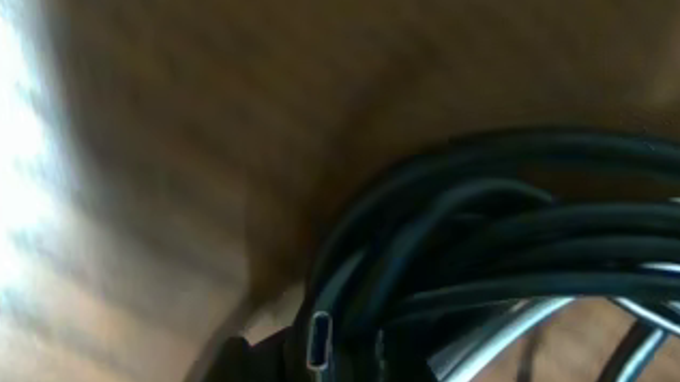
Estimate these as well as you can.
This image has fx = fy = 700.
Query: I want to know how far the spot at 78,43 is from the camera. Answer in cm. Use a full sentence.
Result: Seen from the camera, the spot at 78,43 lies at a depth of 8.2 cm.
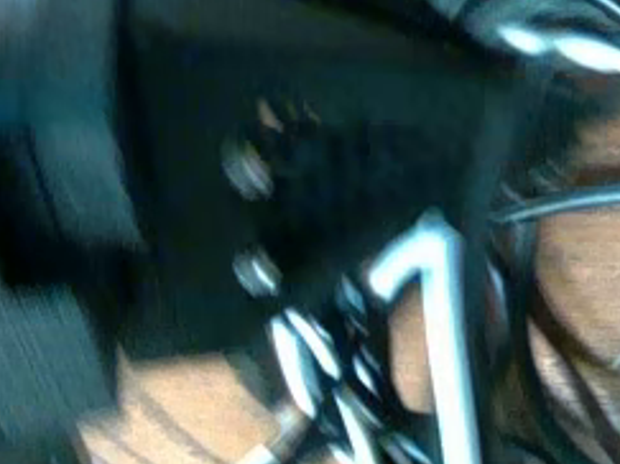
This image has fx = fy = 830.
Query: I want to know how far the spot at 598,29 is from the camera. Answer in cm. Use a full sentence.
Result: Seen from the camera, the spot at 598,29 lies at a depth of 12.7 cm.
